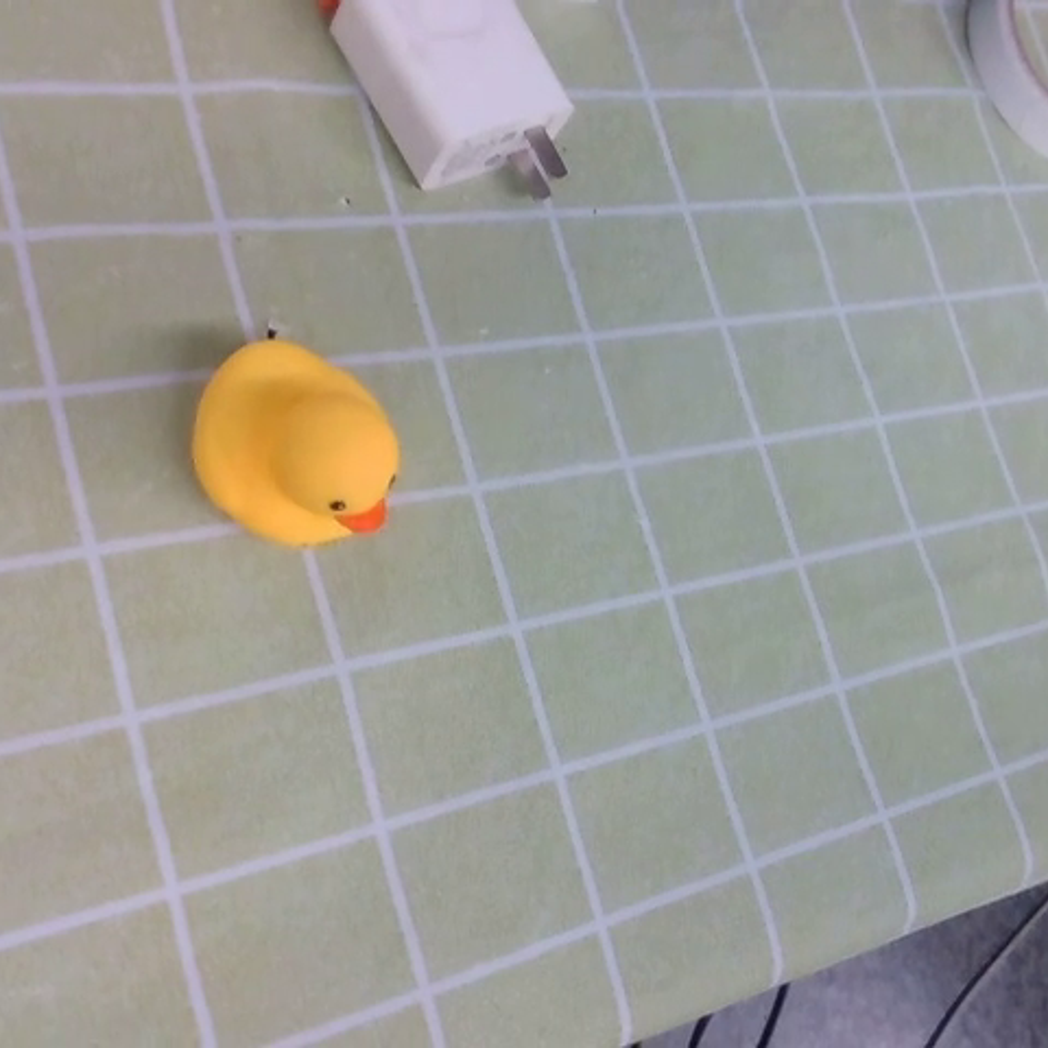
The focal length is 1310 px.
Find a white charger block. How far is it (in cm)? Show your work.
Position in the image: (463, 88)
Edges: (388, 129), (538, 44)
Size in the image = √((538 - 388)² + (129 - 44)²) = 172 px
Actual size ≈ 4.9 cm
Depth = focal length · actual size / size in the image = 1310 · 4.9 / 172 = 37.3 cm
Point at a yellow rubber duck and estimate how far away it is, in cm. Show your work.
Position in the image: (293, 453)
Edges: (201, 401), (387, 494)
Size in the image = √((387 - 201)² + (494 - 401)²) = 208 px
Actual size ≈ 5.0 cm
Depth = focal length · actual size / size in the image = 1310 · 5.0 / 208 = 31.5 cm
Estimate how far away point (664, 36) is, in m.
0.44
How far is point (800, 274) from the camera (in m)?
0.44
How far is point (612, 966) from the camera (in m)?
0.34
